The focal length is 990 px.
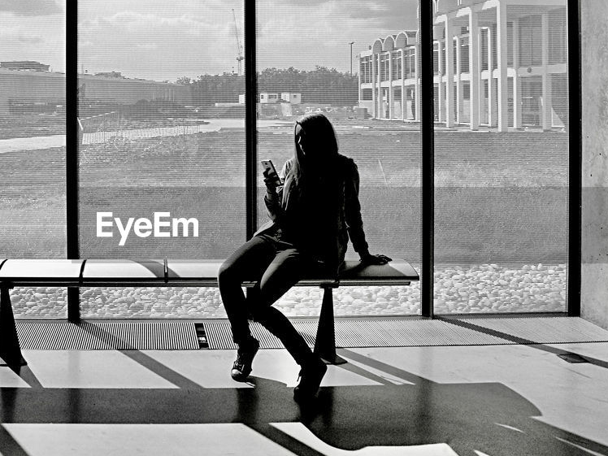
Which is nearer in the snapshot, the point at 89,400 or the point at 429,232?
the point at 89,400

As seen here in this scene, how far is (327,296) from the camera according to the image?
6191mm

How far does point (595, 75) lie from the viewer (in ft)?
24.2

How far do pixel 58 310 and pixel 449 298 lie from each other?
295 centimetres

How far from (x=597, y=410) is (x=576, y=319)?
7.97 ft

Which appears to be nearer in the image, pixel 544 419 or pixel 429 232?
pixel 544 419

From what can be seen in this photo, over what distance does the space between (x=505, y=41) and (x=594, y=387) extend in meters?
2.92

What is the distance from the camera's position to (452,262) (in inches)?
299

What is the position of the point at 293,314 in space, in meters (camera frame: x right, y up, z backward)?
(-0.08, -0.66, -7.48)

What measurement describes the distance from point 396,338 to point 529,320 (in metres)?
1.22

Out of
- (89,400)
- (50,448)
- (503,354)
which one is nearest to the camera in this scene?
(50,448)

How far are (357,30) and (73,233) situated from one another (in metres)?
2.59

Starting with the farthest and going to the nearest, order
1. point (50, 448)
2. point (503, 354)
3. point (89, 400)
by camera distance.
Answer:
point (503, 354) > point (89, 400) > point (50, 448)

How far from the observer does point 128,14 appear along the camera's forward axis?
7218mm

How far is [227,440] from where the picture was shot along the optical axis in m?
4.62

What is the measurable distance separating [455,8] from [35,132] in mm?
3266

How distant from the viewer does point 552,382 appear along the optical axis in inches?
228

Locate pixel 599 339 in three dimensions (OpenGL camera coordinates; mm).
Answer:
(2022, -765, -6984)

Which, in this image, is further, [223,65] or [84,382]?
[223,65]

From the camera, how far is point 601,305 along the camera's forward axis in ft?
24.1

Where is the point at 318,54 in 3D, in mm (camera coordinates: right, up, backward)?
(104, 1287, -7389)

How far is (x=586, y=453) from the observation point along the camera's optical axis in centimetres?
451

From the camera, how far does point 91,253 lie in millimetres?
7272
